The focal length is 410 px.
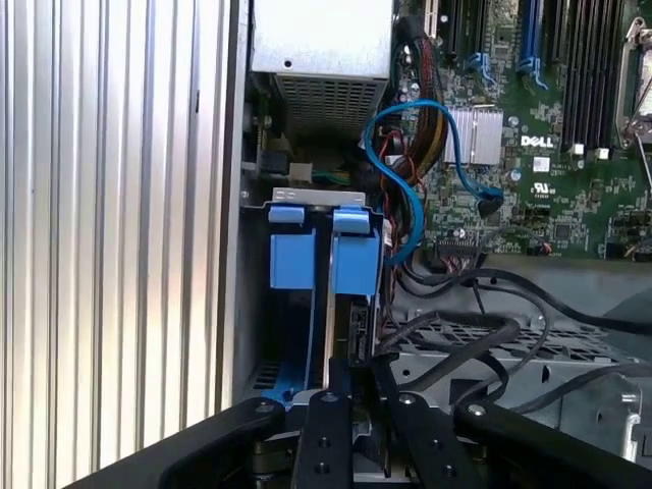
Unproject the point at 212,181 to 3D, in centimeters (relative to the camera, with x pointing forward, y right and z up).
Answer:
(34.4, -9.6, 5.8)

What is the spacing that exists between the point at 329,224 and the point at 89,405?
29.8 cm

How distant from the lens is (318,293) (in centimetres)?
20.5

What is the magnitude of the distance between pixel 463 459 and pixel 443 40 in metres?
0.323

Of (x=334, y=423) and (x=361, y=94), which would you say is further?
(x=361, y=94)

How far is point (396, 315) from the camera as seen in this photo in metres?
0.344

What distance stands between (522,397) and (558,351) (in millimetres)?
46

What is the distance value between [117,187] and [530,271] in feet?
1.181

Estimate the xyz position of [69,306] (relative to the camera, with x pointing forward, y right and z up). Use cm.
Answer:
(34.8, -22.2, -4.9)

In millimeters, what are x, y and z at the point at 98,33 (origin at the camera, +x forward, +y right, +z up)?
(335, -191, 182)

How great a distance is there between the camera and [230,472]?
0.093 meters

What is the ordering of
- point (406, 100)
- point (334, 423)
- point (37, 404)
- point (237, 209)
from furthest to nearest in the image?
point (37, 404)
point (406, 100)
point (237, 209)
point (334, 423)

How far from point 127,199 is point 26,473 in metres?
0.259

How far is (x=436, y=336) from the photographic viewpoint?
294 mm

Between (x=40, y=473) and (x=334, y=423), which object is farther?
(x=40, y=473)

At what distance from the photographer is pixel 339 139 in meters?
0.309

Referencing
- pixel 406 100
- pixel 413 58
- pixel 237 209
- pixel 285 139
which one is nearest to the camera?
pixel 237 209

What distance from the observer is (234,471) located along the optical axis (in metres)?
0.094

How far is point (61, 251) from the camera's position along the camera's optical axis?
1.131ft

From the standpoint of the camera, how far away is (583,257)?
1.094 ft

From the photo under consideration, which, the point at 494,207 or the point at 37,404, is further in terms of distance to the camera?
the point at 37,404

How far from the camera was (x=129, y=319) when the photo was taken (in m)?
0.350

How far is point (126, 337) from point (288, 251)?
0.234 metres
